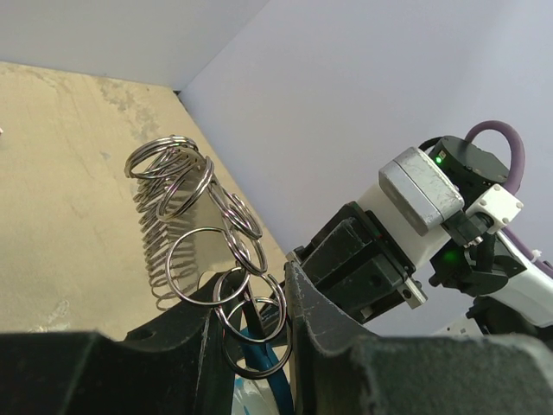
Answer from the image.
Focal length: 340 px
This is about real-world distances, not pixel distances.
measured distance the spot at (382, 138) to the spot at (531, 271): 0.513 m
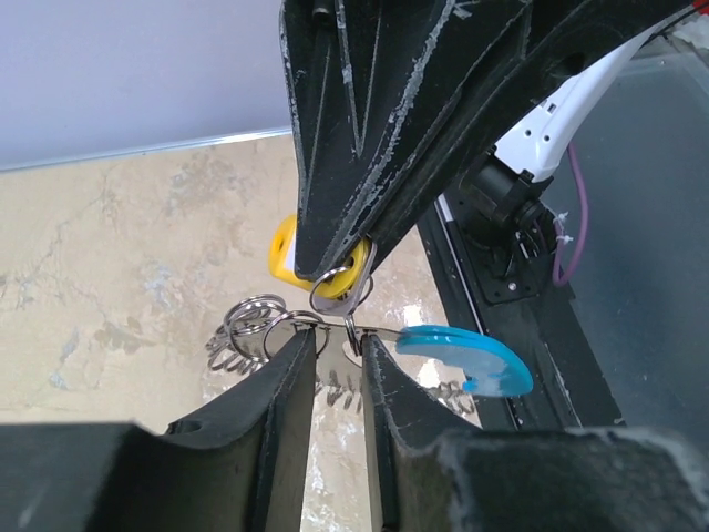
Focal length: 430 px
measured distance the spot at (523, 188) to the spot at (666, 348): 0.271 m
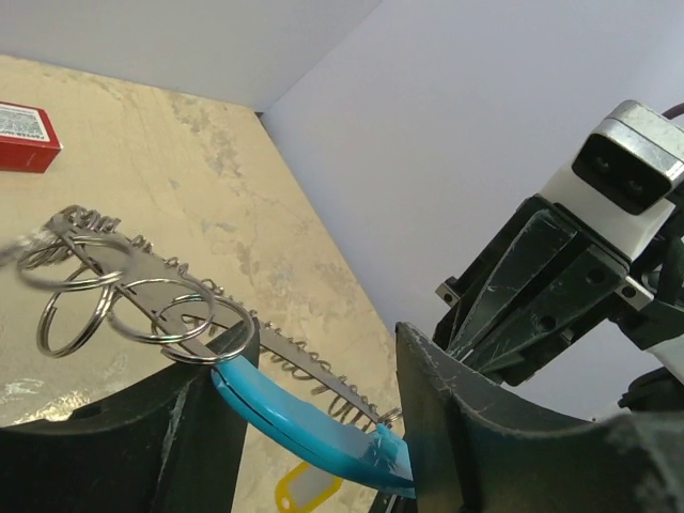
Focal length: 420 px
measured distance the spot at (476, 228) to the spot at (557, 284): 0.635 m
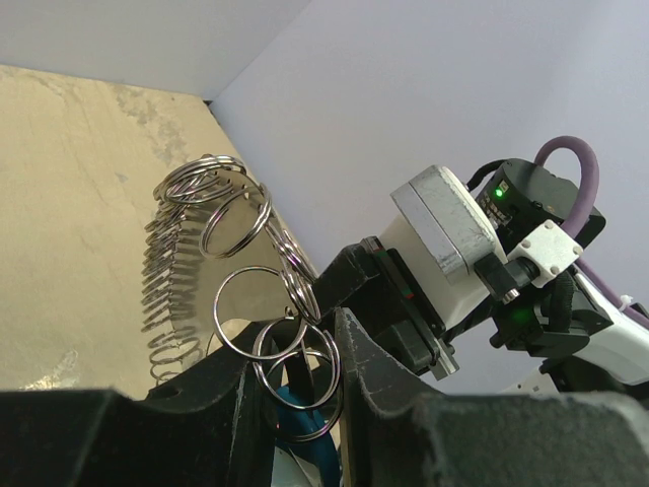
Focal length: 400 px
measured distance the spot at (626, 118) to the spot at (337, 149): 0.527 m
